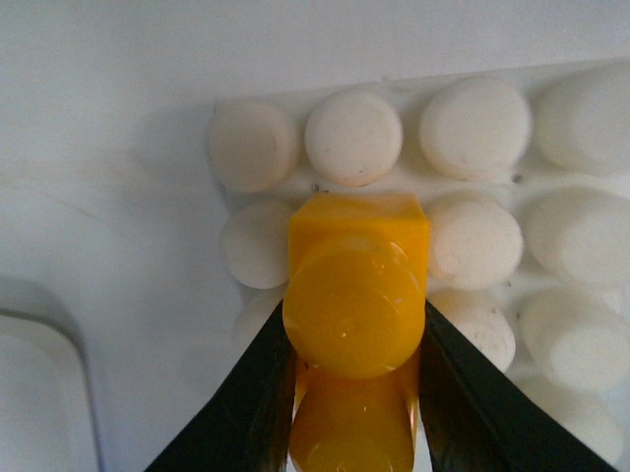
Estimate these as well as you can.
In camera coordinates, the spot at (152, 103) has a depth of 14.8 cm.
Comparing the spot at (325, 179) with the spot at (182, 172), the nearer to the camera is the spot at (325, 179).
Between the spot at (152, 103) and the spot at (47, 356), the distance is 12.7 cm.
Measured from the camera, the spot at (47, 356) is 18.1 cm away.
The camera is separated from the spot at (52, 345) by 18.1 cm.
The distance separating the spot at (204, 325) and the spot at (182, 172) is roughly 6.6 cm.
The camera's distance to the spot at (204, 325) is greater than its distance to the spot at (382, 73) by 4.3 cm.
The distance separating the spot at (382, 73) and the spot at (325, 179) is roughly 4.0 cm.
